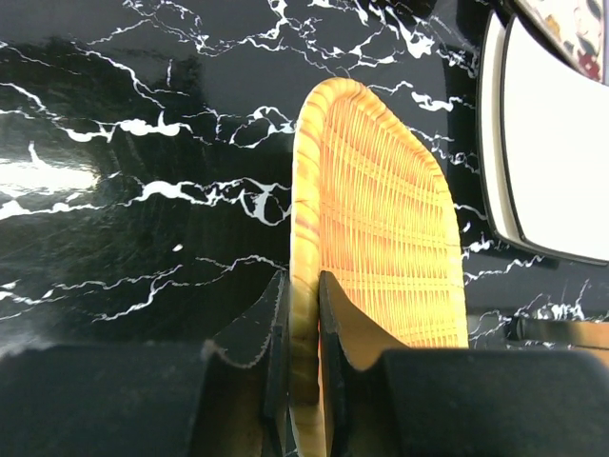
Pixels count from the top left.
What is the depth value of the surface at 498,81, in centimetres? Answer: 34.1
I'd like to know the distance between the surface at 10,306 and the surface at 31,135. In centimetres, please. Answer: 7.5
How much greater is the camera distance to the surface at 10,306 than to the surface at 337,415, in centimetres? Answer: 9.3
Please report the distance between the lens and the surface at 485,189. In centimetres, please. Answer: 31.3
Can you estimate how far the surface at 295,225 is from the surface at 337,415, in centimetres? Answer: 8.2
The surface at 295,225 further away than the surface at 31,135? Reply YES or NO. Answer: NO
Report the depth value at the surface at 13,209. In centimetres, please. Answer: 15.9
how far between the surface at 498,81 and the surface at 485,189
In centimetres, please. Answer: 11.0
